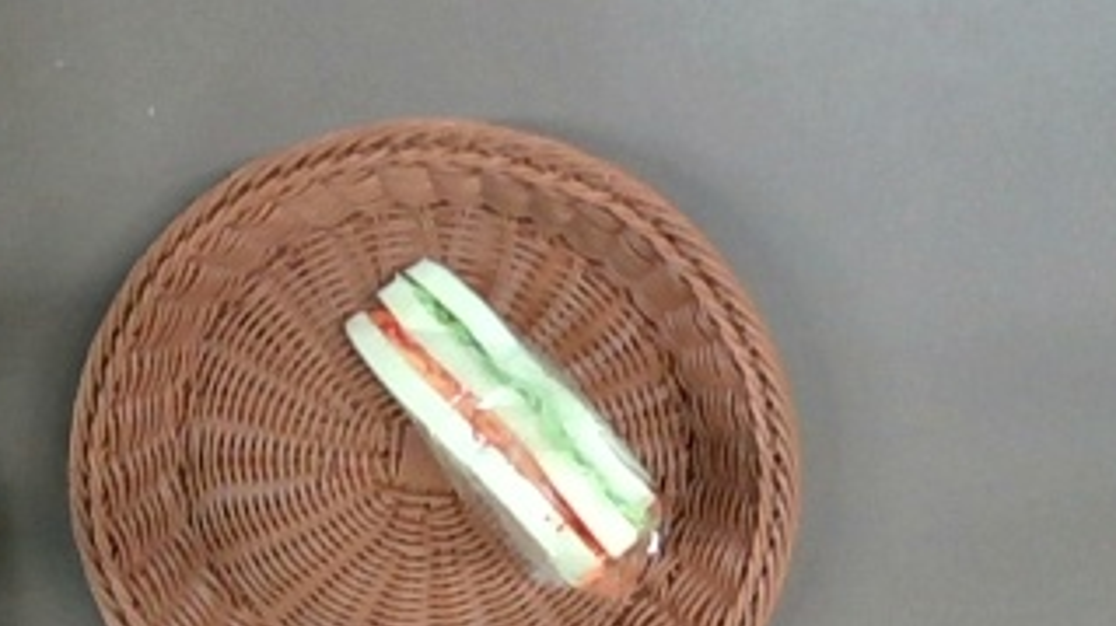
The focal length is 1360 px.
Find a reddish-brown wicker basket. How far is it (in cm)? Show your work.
Pixel: (295, 575)
Opposite edges: (71, 468), (795, 468)
Size in the image = 795 - 71 = 724 px
True size ≈ 29.1 cm
Depth = focal length · true size / size in the image = 1360 · 29.1 / 724 = 54.7 cm
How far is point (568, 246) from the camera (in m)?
0.563
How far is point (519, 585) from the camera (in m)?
0.594
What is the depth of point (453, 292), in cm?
53.6
